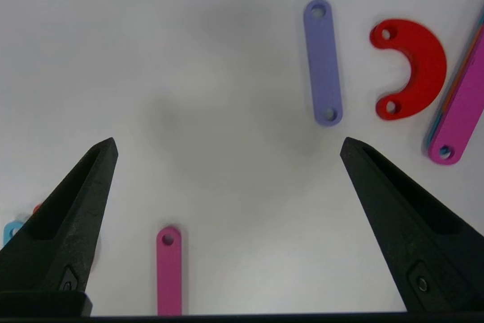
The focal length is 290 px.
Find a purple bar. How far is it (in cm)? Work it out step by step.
Location: (322, 62)
Edge pixels: (308, 64), (337, 61)
Size in the image = √((337 − 308)² + (64 − 61)²) = 29 px
Real size ≈ 2.0 cm
Distance = focal length × real size ÷ size in the image = 290 × 2.0 ÷ 29 = 20.0 cm
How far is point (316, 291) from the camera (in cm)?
21.4
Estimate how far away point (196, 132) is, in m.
0.219
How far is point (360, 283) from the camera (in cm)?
21.1
